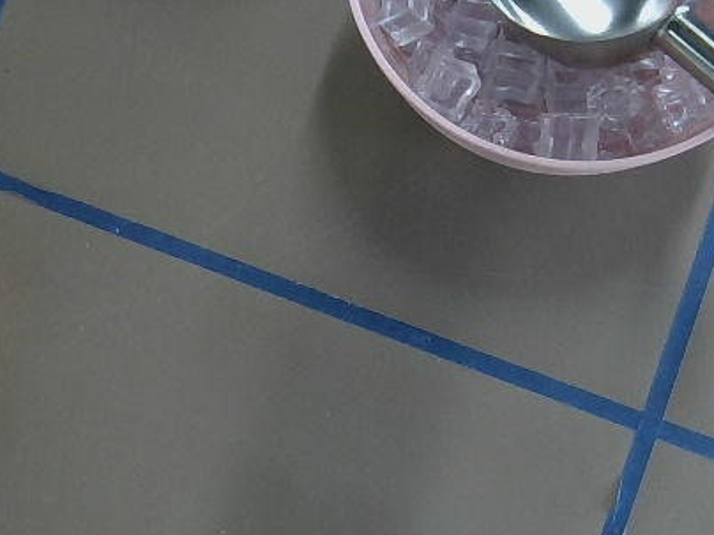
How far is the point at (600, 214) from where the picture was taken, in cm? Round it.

41 centimeters

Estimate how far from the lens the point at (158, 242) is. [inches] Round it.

17 inches

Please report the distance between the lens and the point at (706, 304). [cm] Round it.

40 centimeters

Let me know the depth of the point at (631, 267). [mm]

406 millimeters

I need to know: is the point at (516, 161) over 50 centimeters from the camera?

No

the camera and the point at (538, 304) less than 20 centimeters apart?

No

